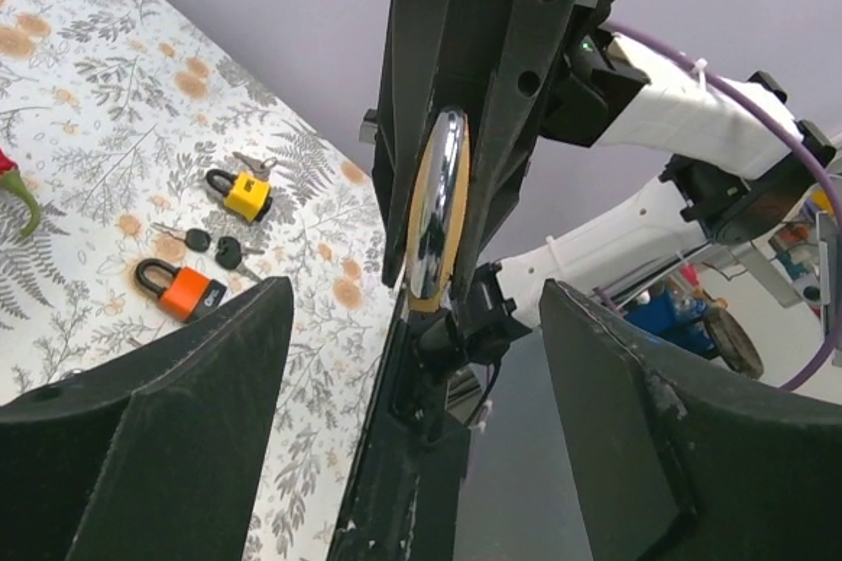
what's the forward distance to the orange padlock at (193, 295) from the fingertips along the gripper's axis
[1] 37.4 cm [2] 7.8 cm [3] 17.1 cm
3
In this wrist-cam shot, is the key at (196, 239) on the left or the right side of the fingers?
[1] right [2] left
2
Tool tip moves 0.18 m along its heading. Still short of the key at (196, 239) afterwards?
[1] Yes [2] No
1
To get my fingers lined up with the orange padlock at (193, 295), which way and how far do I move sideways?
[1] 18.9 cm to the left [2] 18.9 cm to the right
1
